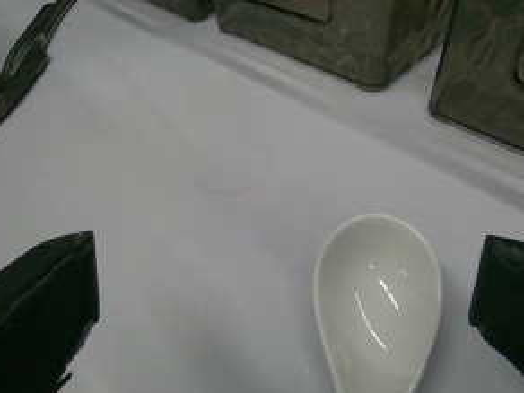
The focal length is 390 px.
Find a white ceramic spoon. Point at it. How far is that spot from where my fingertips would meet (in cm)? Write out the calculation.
Where the fingertips would meet: at (274, 238), depth: about 11.2 cm
White ceramic spoon: at (379, 305), depth: about 14.0 cm
Forward = object depth - fingertip depth = 14.0 - 11.2 = 2.8 cm
Right of the fingertips: about 4.0 cm
Down from the fingertips: about 2.6 cm
Total distance = sqrt(forward^2 + right^2 + down^2) = sqrt(2.8^2 + 4.0^2 + 2.6^2) = 5.5 cm
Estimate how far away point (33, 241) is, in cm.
19.1
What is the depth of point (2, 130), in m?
0.259
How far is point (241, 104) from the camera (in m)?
0.236
